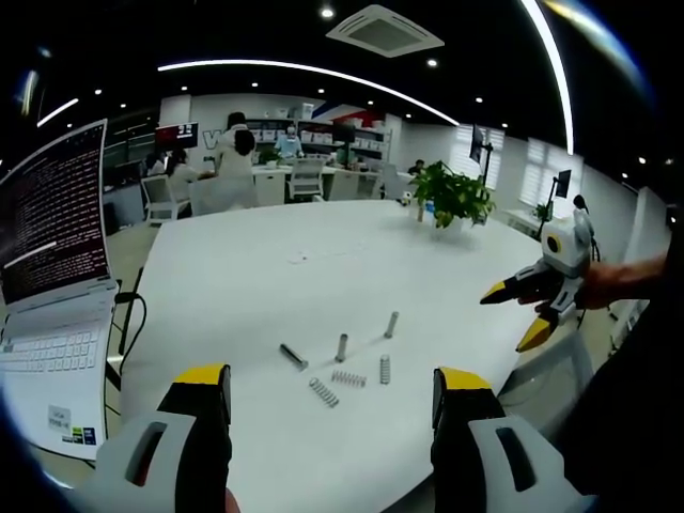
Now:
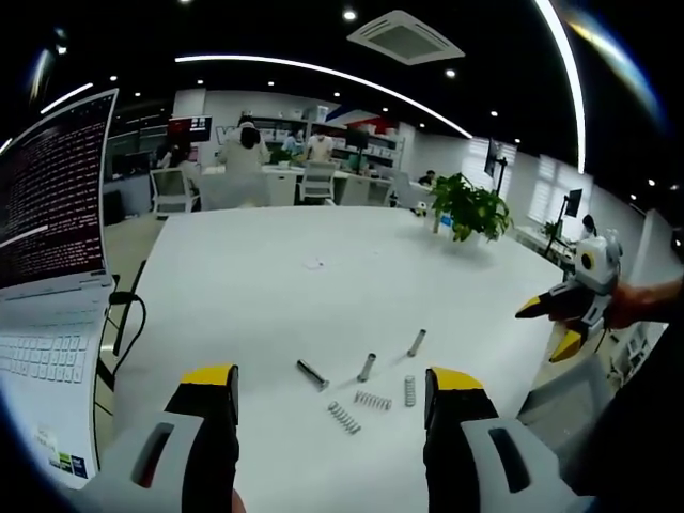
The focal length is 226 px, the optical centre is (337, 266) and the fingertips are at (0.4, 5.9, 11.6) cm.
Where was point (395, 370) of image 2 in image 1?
[371, 350]
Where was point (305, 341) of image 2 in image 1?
[290, 328]
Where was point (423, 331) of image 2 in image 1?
[396, 314]
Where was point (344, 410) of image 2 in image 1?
[324, 386]
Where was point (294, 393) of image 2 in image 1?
[277, 373]
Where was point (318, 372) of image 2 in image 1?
[298, 354]
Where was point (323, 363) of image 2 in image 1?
[303, 346]
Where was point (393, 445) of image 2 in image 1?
[370, 419]
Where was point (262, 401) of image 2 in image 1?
[249, 381]
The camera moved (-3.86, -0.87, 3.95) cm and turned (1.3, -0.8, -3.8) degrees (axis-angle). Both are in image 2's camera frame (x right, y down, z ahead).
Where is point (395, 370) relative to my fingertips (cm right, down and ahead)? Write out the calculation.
Match in image 1: (371, 350)
Lens distortion: too large to triangulate
Depth ≈ 33.2 cm
Right of the camera ≈ 9.6 cm
Down from the camera ≈ 16.8 cm
Offset = (right, down, depth) - fingertips = (9.6, 16.8, 33.2) - (0.4, 5.9, 11.6) = (9.2, 10.9, 21.6) cm
Is that point where the fingertips would close? no
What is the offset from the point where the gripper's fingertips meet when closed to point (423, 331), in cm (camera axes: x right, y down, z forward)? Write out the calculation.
Match in image 1: (396, 314)
Lens distortion: too large to triangulate
Depth ≈ 34.1 cm
Right of the camera ≈ 14.2 cm
Down from the camera ≈ 10.6 cm
Offset = (right, down, depth) - fingertips = (14.2, 10.6, 34.1) - (0.4, 5.9, 11.6) = (13.8, 4.7, 22.5) cm
Is that point where the fingertips would close? no
